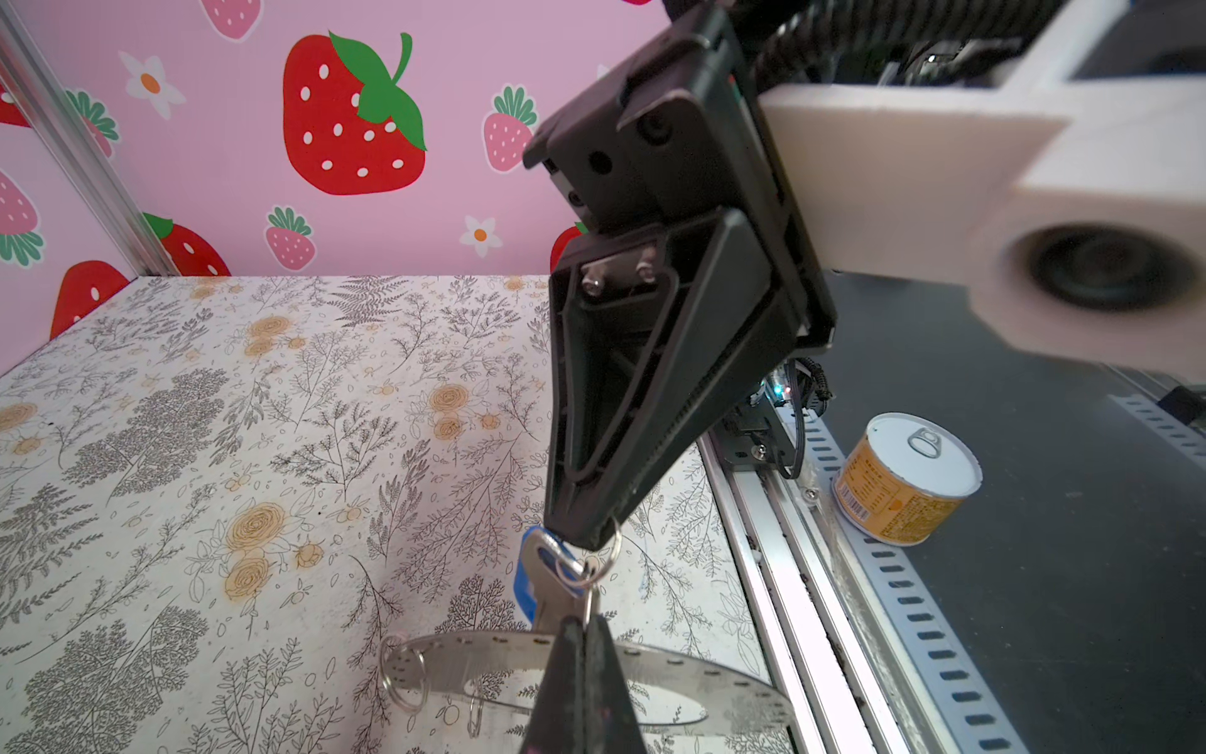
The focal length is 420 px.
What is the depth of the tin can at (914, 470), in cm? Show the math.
Real size ≈ 9.5 cm
Edge pixels: (874, 537), (940, 427)
Apparent size = √((940 - 874)² + (537 - 427)²) = 128 px
Distance from the camera = focal length × real size / apparent size = 420 × 9.5 / 128 = 31.2 cm
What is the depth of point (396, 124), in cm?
53.5
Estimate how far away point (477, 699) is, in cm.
24.6
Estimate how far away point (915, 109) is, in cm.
7.7
